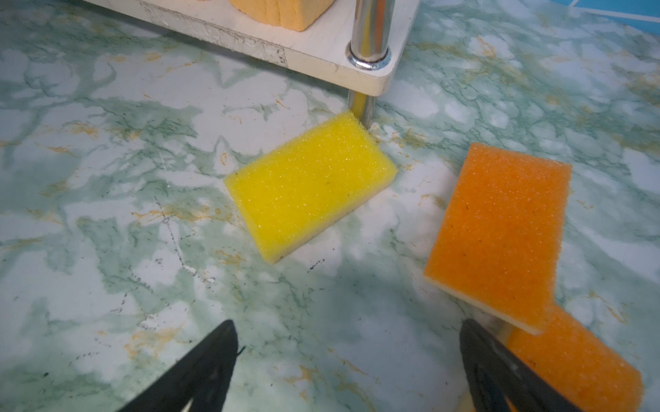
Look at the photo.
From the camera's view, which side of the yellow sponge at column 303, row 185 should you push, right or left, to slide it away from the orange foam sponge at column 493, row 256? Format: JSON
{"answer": "right"}
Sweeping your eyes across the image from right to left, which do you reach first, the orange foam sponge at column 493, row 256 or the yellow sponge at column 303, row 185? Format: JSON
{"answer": "the orange foam sponge"}
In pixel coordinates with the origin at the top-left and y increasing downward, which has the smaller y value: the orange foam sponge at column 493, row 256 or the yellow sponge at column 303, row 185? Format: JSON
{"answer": "the yellow sponge"}
